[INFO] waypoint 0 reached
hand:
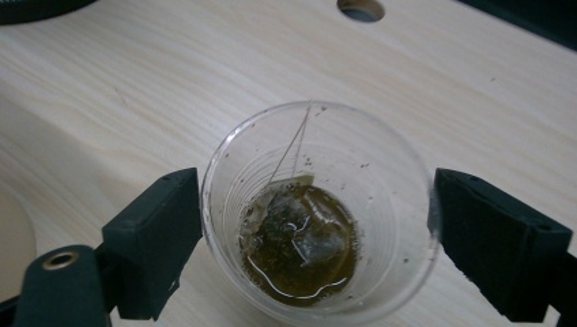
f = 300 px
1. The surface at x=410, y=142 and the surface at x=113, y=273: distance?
The surface at x=410, y=142 and the surface at x=113, y=273 sit about 20.3 cm from each other.
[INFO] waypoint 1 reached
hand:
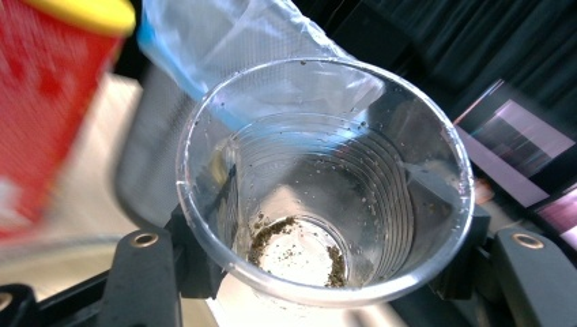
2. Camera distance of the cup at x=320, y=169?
The cup at x=320, y=169 has a depth from the camera of 15.0 cm.
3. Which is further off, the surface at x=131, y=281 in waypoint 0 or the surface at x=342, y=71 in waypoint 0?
Between the surface at x=131, y=281 in waypoint 0 and the surface at x=342, y=71 in waypoint 0, the greater distance from the camera belongs to the surface at x=342, y=71 in waypoint 0.
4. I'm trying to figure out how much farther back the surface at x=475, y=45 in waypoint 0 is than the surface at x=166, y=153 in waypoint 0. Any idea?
The difference in camera distance, the surface at x=475, y=45 in waypoint 0 minus the surface at x=166, y=153 in waypoint 0, is 9.0 cm.
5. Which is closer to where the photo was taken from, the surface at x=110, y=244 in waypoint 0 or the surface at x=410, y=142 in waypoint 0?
Between the surface at x=110, y=244 in waypoint 0 and the surface at x=410, y=142 in waypoint 0, the one that comes first in depth is the surface at x=110, y=244 in waypoint 0.
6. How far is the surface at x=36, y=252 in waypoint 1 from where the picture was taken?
The surface at x=36, y=252 in waypoint 1 has a depth from the camera of 24.9 cm.
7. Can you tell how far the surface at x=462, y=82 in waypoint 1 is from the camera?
The range from the camera to the surface at x=462, y=82 in waypoint 1 is 170.7 cm.
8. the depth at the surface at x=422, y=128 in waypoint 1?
The distance between the lens and the surface at x=422, y=128 in waypoint 1 is 9.1 cm.
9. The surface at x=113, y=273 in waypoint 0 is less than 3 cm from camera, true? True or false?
false
